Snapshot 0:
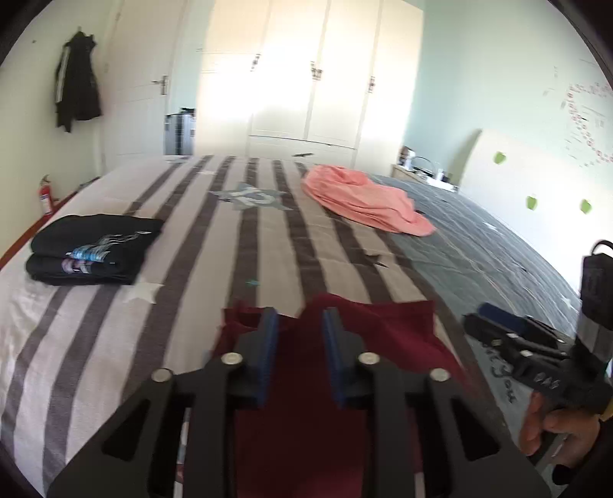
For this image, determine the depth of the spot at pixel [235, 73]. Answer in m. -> Estimated at 1.192 meters.
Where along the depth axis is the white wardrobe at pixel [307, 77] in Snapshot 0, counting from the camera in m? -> Looks like 1.284 meters.
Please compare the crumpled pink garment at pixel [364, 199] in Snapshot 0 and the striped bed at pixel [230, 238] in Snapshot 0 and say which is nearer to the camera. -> The striped bed is closer.
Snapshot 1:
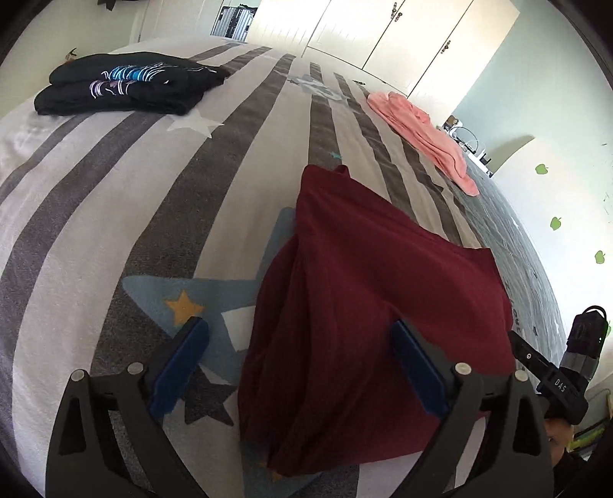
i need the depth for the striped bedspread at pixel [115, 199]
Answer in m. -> 0.121 meters.
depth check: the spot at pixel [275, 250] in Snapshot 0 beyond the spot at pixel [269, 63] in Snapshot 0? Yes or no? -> no
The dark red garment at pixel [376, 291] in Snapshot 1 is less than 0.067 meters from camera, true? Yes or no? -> no
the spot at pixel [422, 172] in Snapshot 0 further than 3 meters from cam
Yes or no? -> no
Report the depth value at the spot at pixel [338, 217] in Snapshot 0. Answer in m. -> I'd estimate 0.575 meters.
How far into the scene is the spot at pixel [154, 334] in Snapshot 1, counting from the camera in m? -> The camera is 0.092 meters from the spot at pixel [154, 334] in Snapshot 1.
